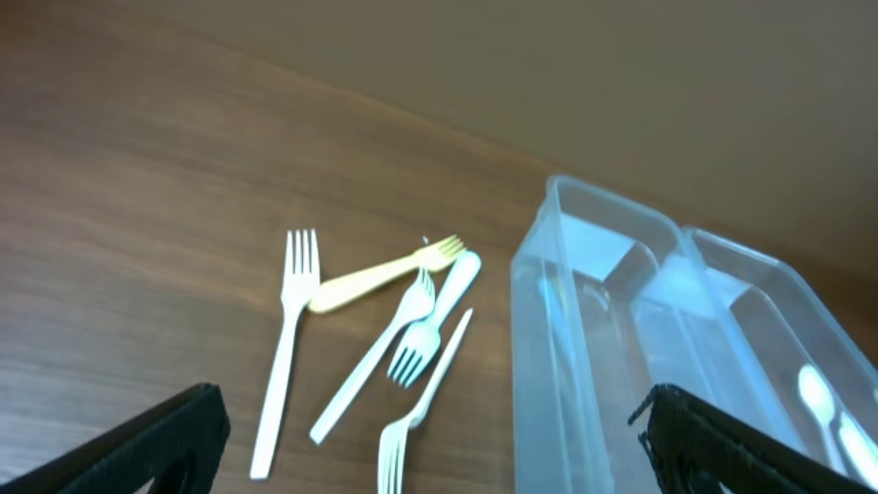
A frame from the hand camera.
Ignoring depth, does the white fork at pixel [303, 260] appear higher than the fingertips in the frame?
yes
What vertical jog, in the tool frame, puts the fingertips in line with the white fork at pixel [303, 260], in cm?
down by 8.6
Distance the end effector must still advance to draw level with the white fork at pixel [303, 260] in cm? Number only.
23.0
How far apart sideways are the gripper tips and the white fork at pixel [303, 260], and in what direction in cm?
left by 10.3
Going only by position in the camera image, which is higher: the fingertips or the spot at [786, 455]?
the fingertips
